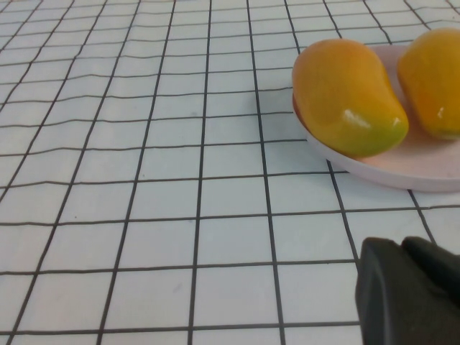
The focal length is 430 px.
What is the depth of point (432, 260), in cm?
9.5
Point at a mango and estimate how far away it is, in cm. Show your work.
Position in the image: (348, 107)
Edges: (300, 119), (388, 79)
Size in pixels = √((388 - 300)² + (119 - 79)²) = 97 px
Real size ≈ 6.6 cm
Depth = focal length × real size / size in pixels = 430 × 6.6 / 97 = 29.3 cm
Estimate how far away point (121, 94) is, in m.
0.430
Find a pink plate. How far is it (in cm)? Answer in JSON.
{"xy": [424, 164], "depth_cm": 31.6}
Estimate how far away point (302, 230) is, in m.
0.283
